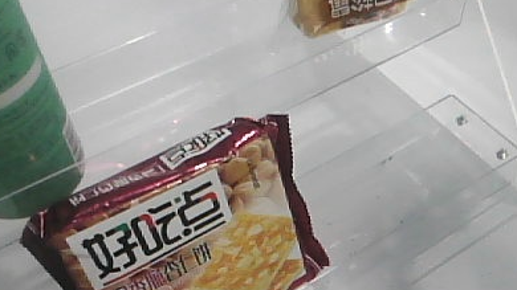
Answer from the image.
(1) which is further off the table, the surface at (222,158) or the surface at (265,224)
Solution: the surface at (222,158)
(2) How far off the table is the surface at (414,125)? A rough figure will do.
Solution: 0 centimeters
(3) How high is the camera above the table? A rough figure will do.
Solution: 38 centimeters
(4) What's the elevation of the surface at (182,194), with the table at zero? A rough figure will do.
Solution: 12 centimeters
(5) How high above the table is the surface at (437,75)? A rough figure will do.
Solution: 0 centimeters
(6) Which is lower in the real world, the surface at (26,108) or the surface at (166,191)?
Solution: the surface at (166,191)
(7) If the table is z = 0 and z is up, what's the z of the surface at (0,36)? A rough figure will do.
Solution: 21 centimeters
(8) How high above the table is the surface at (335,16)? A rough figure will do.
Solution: 13 centimeters
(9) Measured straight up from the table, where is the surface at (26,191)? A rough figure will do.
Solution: 13 centimeters
